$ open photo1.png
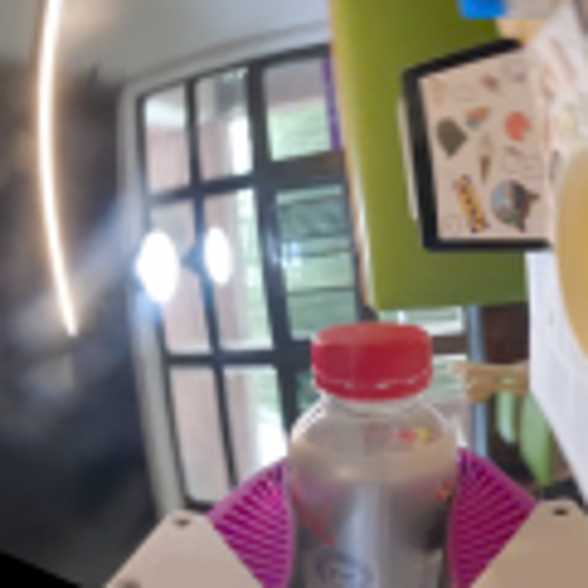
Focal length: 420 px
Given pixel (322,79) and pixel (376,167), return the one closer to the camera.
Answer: pixel (376,167)
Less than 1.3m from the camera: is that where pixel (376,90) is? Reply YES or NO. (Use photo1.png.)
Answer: YES
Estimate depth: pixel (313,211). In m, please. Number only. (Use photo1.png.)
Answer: 2.96
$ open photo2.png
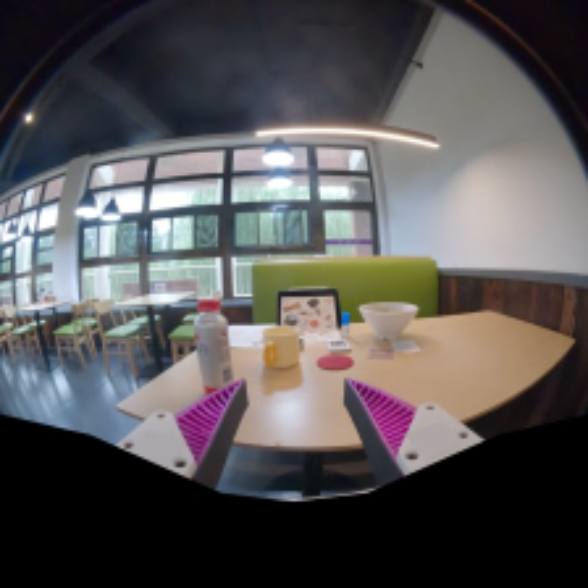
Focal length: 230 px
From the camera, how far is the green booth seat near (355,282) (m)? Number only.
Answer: 1.40
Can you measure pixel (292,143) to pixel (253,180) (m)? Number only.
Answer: 0.89
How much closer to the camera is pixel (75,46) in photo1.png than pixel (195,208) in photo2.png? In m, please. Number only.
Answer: 0.90
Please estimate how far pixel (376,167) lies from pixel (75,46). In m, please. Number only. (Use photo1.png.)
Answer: 2.38
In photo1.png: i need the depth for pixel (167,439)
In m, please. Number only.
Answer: 3.30
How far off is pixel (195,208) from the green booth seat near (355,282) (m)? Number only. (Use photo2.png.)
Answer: 2.73
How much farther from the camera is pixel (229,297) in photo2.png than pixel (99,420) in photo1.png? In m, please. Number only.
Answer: 0.49
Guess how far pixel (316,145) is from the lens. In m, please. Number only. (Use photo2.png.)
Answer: 3.11
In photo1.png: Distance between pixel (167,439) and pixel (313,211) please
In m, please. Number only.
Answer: 2.18
